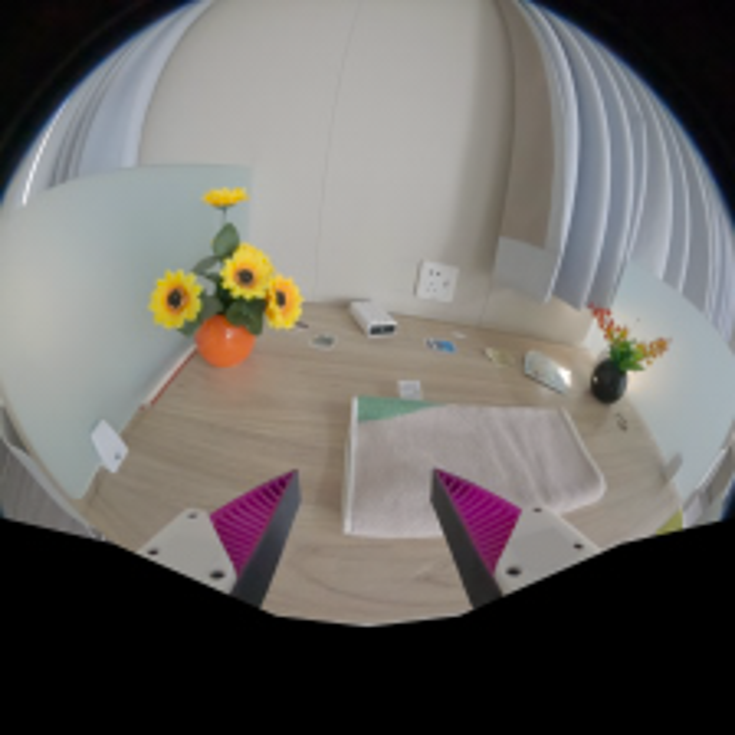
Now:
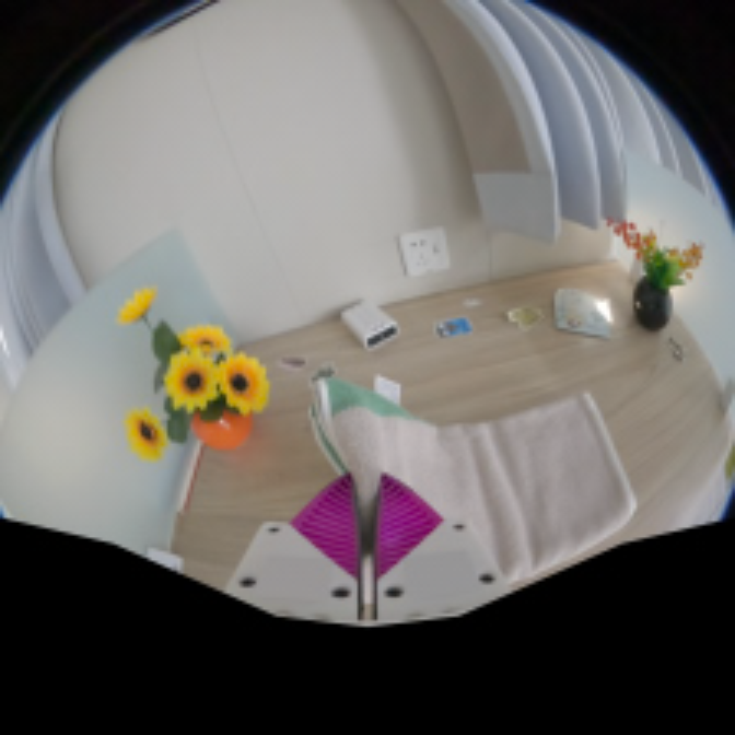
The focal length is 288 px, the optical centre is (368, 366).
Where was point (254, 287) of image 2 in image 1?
[288, 250]
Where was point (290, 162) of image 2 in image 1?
[371, 166]
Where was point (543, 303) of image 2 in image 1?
[515, 354]
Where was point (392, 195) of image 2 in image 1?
[432, 227]
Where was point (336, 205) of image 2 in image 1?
[388, 215]
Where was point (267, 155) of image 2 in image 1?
[357, 152]
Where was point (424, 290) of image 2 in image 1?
[423, 313]
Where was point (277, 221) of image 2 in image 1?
[337, 206]
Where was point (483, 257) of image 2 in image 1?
[479, 305]
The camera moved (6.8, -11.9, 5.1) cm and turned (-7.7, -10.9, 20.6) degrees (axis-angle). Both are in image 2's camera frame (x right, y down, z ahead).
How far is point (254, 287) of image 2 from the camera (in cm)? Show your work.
Same point in image 1: (288, 250)
Lens distortion: too large to triangulate
Depth ≈ 54.3 cm
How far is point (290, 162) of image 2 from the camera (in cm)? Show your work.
Same point in image 1: (371, 166)
Lens distortion: too large to triangulate
Depth ≈ 38.5 cm
